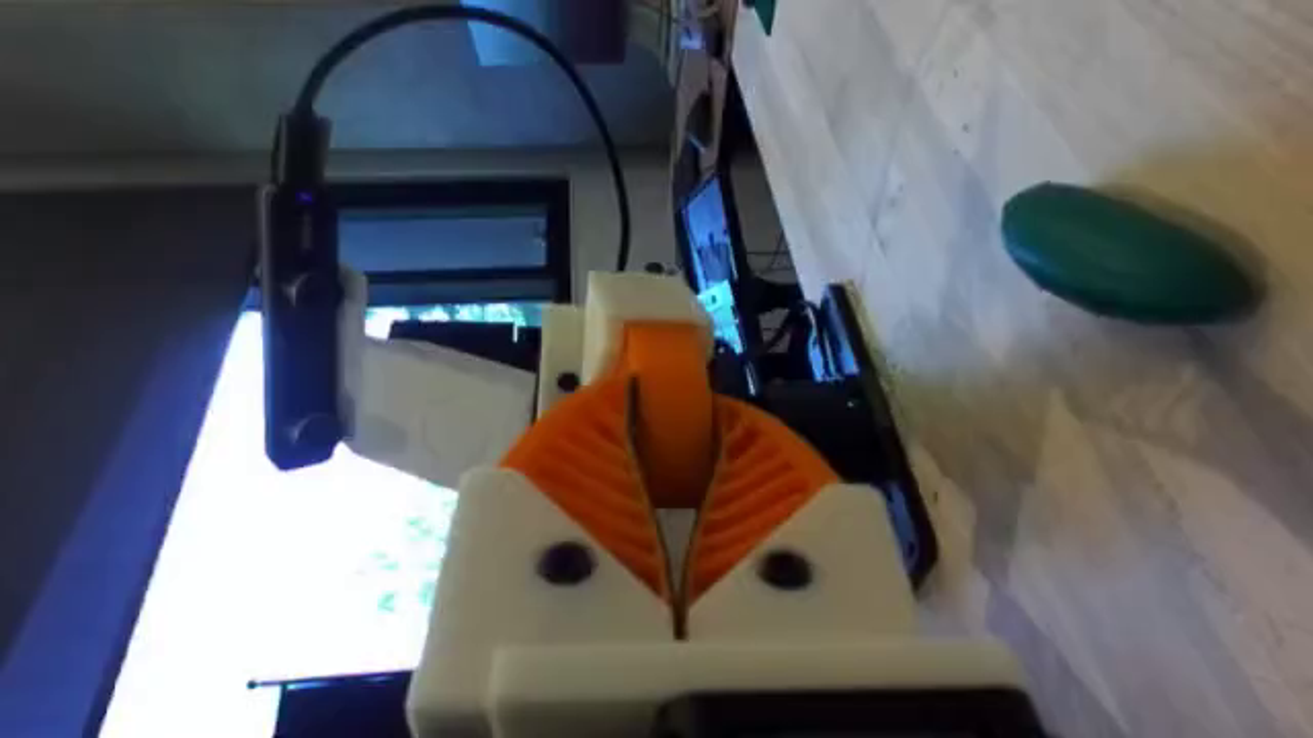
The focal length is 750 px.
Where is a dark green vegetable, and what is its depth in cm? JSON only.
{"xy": [1129, 253], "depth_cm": 20.2}
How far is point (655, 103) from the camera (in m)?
3.216
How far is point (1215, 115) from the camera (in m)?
0.201
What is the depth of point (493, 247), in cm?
338.6
